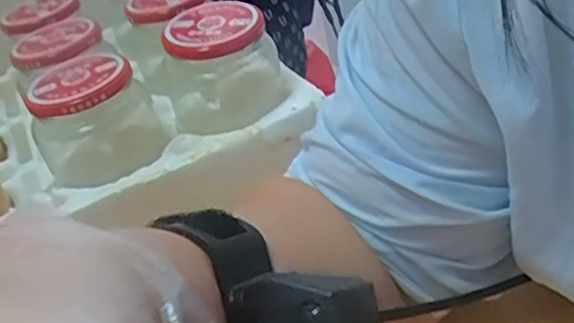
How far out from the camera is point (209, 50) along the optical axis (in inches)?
17.44

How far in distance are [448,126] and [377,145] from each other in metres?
0.034

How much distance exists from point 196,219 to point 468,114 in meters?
0.121

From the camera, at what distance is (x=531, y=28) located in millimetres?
241

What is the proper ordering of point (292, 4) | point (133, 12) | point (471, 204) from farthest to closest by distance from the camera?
point (292, 4), point (133, 12), point (471, 204)

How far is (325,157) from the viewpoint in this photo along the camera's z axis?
1.060 feet

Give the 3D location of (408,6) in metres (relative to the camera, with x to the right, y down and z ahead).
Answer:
(0.049, -0.063, 0.266)

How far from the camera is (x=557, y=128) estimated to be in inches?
10.25

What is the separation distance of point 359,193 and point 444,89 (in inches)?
2.53

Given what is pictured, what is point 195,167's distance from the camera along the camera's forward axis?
446 mm

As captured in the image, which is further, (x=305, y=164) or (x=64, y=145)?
(x=64, y=145)

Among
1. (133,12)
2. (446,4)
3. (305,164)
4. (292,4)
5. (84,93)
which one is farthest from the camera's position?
(292,4)

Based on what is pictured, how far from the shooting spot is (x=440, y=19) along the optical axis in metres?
0.260

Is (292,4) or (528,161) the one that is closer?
(528,161)

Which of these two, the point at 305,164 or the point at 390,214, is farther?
the point at 305,164

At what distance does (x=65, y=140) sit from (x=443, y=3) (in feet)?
0.966

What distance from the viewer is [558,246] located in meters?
0.293

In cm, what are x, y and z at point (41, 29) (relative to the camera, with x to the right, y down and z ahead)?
(-19.5, -10.5, 53.1)

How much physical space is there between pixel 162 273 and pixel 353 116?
14.7cm

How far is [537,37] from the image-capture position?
241 mm

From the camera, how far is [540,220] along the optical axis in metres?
0.291

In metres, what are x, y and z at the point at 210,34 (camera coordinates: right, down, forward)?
(-0.052, -0.086, 0.450)

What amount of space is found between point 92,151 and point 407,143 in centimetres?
28.0
